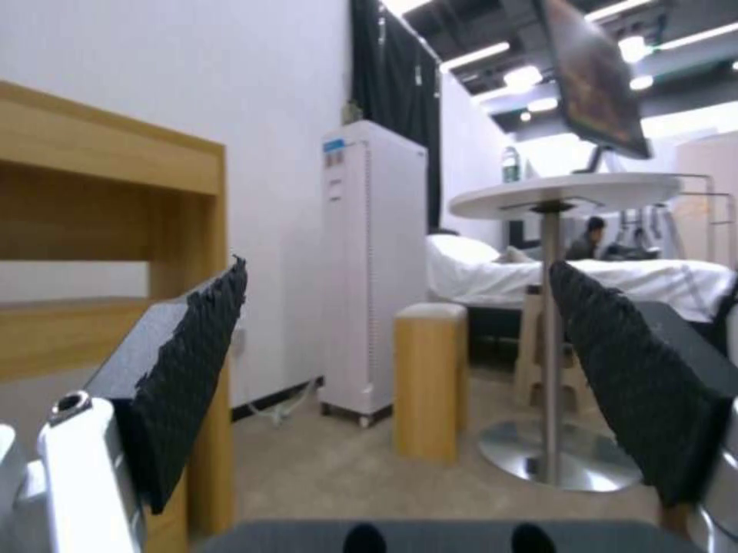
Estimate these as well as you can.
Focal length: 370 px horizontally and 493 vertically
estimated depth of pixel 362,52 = 2.52 m
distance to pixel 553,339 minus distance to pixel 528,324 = -0.52 m
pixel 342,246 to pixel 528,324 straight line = 0.93 m
